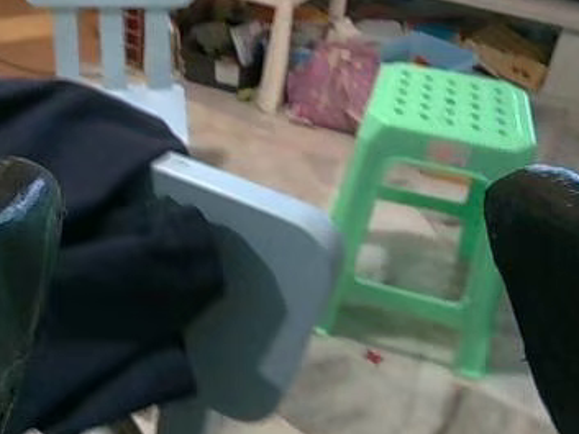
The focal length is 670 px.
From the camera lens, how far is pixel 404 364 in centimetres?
118.0

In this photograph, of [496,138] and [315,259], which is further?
[496,138]

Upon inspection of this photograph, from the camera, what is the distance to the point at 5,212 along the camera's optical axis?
78 millimetres

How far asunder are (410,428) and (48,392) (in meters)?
0.844

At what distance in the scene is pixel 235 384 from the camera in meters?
0.475

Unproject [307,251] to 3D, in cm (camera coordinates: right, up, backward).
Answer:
(1.0, -2.0, -41.7)

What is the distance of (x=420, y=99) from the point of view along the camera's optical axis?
1071 millimetres

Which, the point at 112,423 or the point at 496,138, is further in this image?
the point at 496,138

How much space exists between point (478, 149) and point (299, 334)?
0.634m

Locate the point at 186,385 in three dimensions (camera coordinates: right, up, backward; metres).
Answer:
(-0.056, -0.090, -0.365)

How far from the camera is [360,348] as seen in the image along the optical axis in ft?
3.919

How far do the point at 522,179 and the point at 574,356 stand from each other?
2.6 centimetres

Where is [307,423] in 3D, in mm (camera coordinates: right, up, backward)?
(25, -315, -1066)

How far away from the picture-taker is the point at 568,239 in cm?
8.4

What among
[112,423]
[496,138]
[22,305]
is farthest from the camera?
[496,138]

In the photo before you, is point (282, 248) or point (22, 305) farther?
point (282, 248)

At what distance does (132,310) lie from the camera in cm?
35.9

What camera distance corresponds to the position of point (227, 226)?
16.63 inches

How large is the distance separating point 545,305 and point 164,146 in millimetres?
386

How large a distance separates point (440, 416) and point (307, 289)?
2.516 ft

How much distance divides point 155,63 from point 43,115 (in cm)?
86.9

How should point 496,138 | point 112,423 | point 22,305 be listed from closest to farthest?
point 22,305
point 112,423
point 496,138

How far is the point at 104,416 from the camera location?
0.338 m
